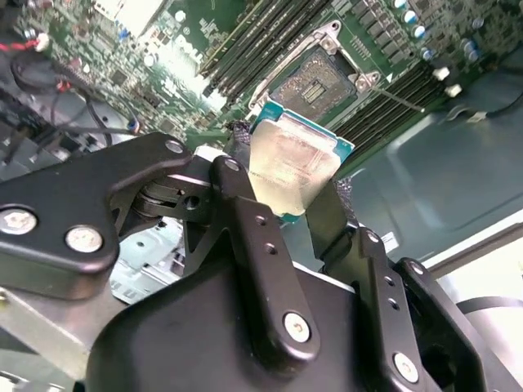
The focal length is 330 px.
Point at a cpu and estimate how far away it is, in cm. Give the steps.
Location: (290, 159)
Edge pixels: (249, 143), (324, 185)
Apparent size = sqrt((324 - 249)^2 + (185 - 143)^2) = 86 px
Real size ≈ 4.0 cm
Distance = focal length * real size / apparent size = 330 * 4.0 / 86 = 15.3 cm
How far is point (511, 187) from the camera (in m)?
0.198
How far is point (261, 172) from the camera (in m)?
0.147
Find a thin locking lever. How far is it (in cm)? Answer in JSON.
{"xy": [400, 98], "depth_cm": 28.9}
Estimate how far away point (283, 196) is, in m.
0.155
